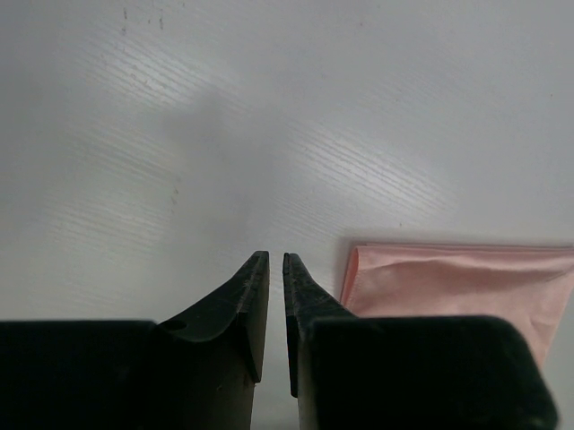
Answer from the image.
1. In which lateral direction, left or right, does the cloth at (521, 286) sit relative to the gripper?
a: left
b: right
b
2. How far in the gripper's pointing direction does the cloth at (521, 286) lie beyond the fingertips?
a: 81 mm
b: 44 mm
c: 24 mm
a
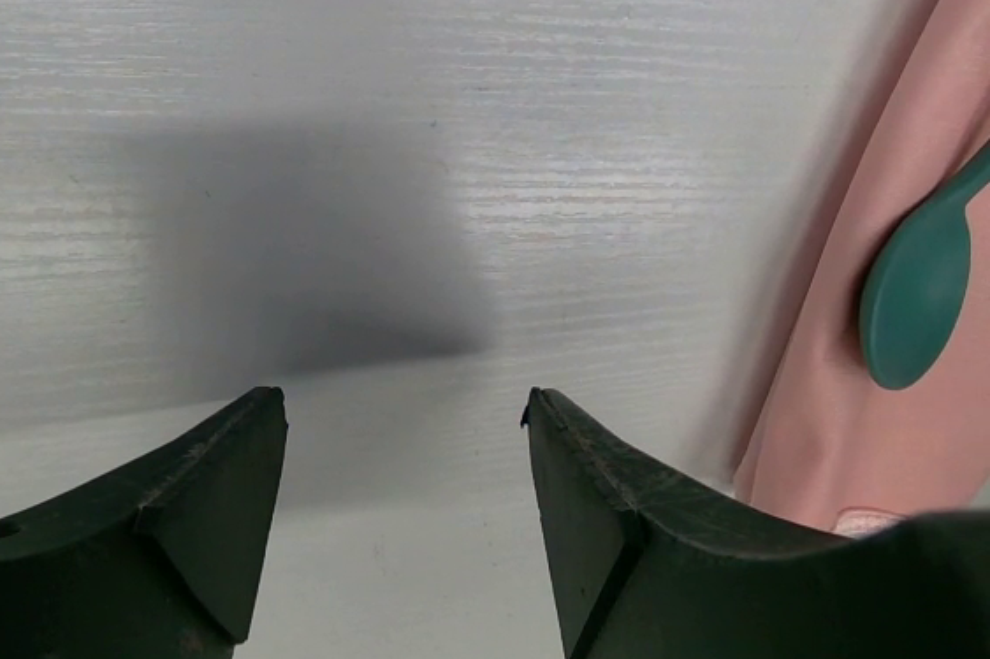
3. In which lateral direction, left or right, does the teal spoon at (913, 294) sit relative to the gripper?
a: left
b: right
b
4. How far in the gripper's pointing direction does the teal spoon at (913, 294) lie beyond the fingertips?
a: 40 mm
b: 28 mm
b
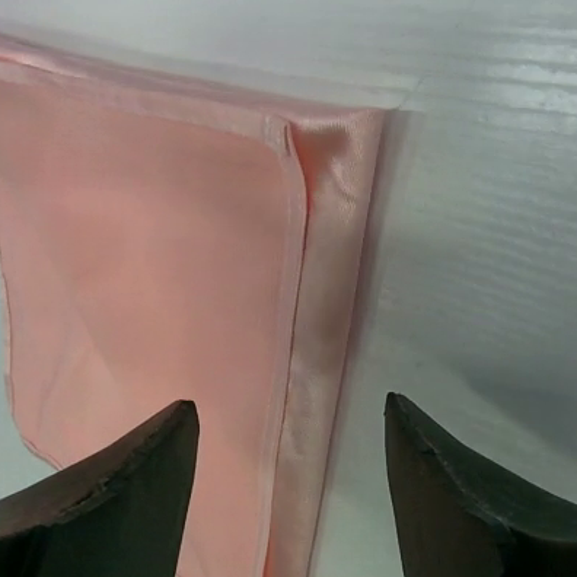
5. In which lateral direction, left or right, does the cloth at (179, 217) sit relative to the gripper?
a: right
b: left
b
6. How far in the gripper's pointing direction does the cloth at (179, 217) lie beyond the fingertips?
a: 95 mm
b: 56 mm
a
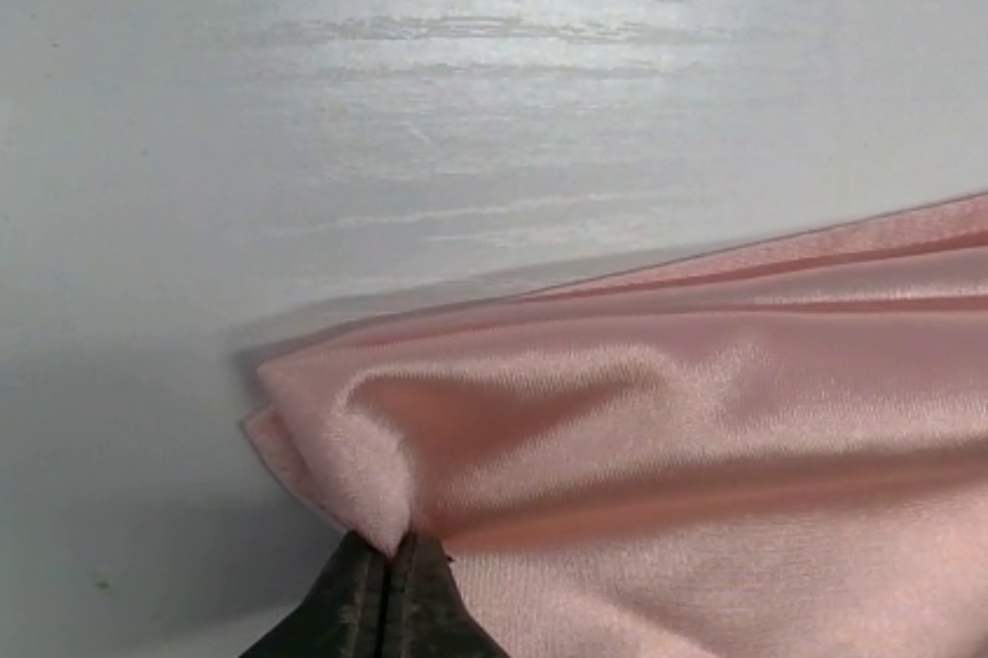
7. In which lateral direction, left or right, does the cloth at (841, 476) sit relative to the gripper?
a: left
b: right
b
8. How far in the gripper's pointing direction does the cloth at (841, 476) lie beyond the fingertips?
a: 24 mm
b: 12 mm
a
